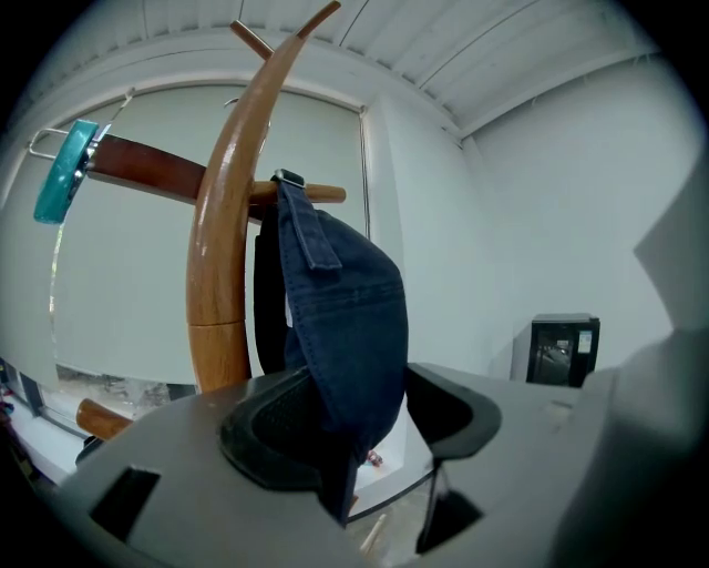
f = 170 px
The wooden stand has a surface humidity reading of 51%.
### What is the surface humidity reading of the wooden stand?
51%

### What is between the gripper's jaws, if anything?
A dark blue cap is between the gripper's jaws, still hanging from a wooden peg.

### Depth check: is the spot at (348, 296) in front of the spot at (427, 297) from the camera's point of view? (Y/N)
Y

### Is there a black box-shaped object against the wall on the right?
Yes, a black box-shaped object is near the wall on the right.

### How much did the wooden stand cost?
Can't tell from the photo.

